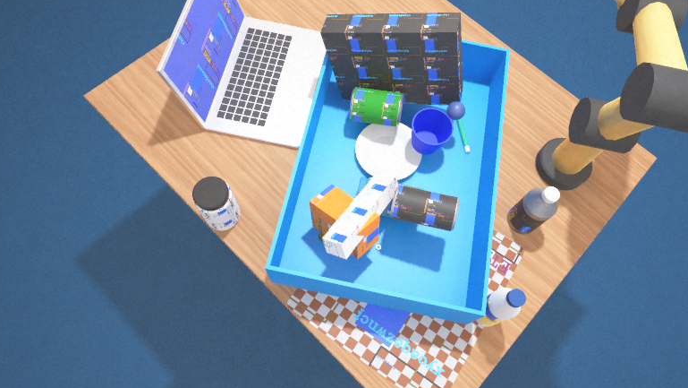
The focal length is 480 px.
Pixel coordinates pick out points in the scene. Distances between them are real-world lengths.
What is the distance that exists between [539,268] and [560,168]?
0.744 ft

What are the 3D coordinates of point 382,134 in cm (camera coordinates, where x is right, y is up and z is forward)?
(8.9, 13.6, 110.4)

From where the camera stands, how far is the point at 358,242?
87.1cm

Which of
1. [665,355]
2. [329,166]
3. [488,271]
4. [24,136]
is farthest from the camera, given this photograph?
[24,136]

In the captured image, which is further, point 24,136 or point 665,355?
point 24,136

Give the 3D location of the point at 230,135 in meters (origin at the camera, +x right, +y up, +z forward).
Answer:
(-0.257, 0.132, 1.098)

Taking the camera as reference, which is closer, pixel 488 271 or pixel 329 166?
pixel 488 271

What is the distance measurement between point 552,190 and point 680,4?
479 mm

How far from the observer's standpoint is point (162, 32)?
231.1 cm

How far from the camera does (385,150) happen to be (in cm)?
109.1

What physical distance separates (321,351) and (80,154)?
1.30 m

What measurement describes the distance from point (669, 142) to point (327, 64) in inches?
76.27

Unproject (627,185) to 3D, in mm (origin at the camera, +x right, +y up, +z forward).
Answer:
(656, 21, 1091)

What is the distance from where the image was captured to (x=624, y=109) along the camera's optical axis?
2.489ft

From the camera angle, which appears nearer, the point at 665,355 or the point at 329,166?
the point at 329,166

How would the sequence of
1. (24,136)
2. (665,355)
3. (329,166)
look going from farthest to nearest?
(24,136) > (665,355) > (329,166)

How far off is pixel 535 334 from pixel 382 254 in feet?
3.77

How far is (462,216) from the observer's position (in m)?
1.04

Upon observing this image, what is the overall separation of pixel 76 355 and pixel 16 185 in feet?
2.46

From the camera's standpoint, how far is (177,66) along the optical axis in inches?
37.82

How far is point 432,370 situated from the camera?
0.92m

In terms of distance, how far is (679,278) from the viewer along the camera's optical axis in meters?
1.95

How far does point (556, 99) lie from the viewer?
1173 mm
